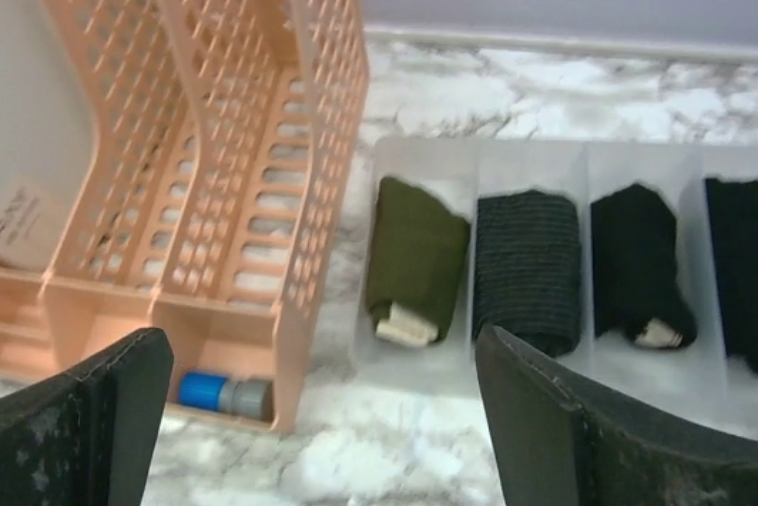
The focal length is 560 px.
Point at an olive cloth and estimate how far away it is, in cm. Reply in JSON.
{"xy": [418, 253], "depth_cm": 37.1}
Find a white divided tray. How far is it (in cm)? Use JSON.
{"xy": [693, 384], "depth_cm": 35.1}
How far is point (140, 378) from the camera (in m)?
0.126
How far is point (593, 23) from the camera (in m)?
0.471
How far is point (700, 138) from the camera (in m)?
0.432
